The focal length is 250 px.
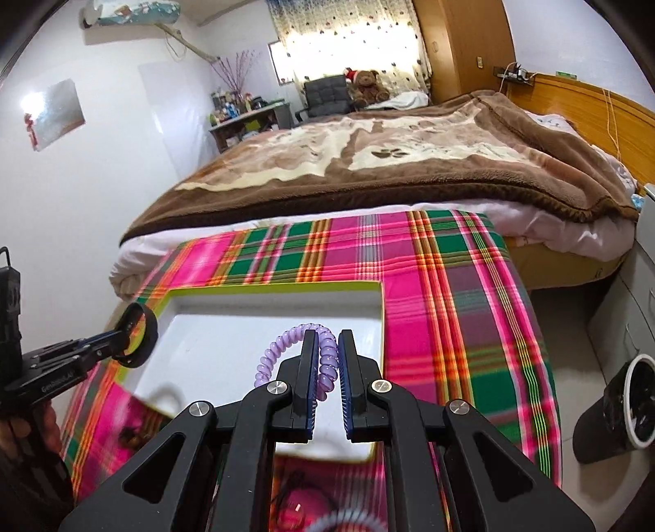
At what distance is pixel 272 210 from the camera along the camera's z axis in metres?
0.528

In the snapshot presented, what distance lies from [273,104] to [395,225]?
2350mm

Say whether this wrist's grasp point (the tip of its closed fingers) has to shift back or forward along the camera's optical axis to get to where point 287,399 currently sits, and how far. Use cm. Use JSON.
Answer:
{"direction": "back", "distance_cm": 5.8}

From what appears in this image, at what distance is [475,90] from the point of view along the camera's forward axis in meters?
1.175

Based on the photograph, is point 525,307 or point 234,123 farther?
point 234,123

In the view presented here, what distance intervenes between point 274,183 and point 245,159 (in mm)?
455

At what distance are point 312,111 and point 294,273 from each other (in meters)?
2.360

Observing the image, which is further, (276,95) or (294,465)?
(276,95)

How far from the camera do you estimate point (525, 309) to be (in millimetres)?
187

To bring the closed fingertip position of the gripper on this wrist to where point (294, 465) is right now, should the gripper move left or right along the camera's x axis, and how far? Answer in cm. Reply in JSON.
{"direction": "left", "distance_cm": 2.4}

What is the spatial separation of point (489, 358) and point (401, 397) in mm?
155

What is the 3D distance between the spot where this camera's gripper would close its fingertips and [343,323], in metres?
0.108

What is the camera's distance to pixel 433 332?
20.4cm

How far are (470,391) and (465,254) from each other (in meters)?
0.162

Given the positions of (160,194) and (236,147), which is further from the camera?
(160,194)

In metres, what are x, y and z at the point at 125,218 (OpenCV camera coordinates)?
(-1.281, -0.361, 1.213)

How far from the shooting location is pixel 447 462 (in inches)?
1.92

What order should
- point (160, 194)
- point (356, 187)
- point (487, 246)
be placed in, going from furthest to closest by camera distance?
point (160, 194), point (356, 187), point (487, 246)

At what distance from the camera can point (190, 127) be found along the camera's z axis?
1.734 m

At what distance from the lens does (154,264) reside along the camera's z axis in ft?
1.941

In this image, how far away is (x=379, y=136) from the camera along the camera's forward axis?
973 mm

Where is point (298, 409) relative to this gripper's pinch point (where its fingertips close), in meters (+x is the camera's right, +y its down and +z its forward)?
(-0.009, 0.004, -0.061)

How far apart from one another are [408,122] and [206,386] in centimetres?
139.9

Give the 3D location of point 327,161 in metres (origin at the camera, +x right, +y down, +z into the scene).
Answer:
(0.007, -0.382, 0.789)

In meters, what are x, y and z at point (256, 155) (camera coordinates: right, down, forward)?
(-0.322, -0.559, 1.058)

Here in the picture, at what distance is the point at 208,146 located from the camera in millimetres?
2007

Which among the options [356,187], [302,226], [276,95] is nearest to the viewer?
[302,226]
